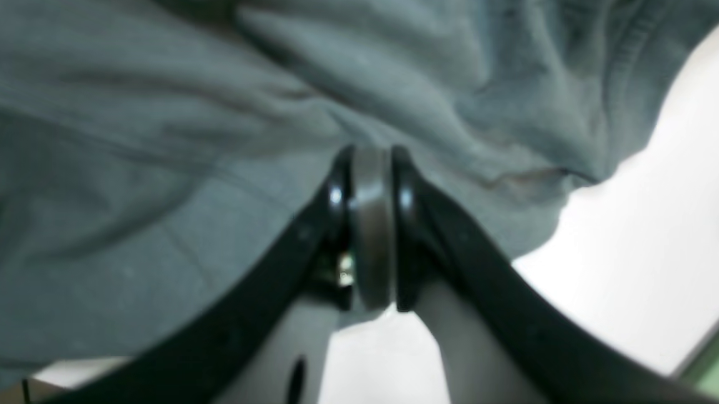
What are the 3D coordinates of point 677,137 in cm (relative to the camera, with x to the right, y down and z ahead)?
(16.2, -3.3, 18.7)

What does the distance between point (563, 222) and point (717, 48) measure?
11.1 centimetres

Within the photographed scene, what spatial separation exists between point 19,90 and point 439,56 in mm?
146

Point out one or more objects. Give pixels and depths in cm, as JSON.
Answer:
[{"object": "table", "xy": [679, 230], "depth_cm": 20.6}, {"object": "t-shirt", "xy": [142, 88], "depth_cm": 14.1}]

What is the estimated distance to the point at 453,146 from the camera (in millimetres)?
159

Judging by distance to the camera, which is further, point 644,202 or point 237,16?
point 644,202

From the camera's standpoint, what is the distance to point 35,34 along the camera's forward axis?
0.427 feet

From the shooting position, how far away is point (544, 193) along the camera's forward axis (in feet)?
0.574

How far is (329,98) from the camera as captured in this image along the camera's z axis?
0.149 meters

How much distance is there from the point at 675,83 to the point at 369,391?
216mm

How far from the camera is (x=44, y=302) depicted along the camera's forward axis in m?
0.150

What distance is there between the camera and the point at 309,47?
14.4 centimetres

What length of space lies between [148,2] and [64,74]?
37mm

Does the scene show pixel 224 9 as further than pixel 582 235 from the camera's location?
No

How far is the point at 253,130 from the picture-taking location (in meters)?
0.147

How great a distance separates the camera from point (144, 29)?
137 millimetres

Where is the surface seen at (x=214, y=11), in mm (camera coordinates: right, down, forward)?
(-49, -65, 137)

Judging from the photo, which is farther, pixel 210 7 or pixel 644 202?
pixel 644 202
